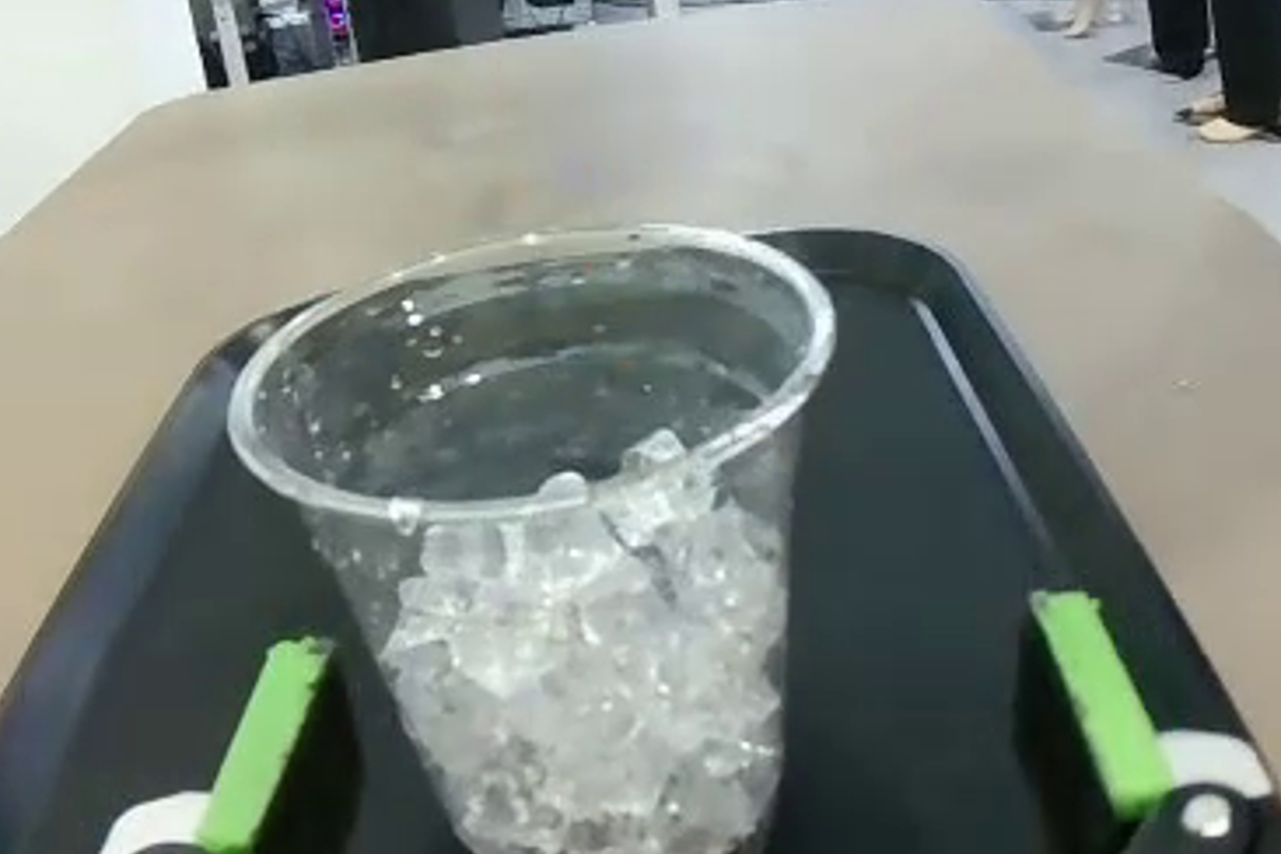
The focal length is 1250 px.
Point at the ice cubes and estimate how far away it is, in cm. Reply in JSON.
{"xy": [586, 712], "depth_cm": 17.9}
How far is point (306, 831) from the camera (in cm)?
11.8
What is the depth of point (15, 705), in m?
0.260
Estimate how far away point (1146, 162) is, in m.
0.512
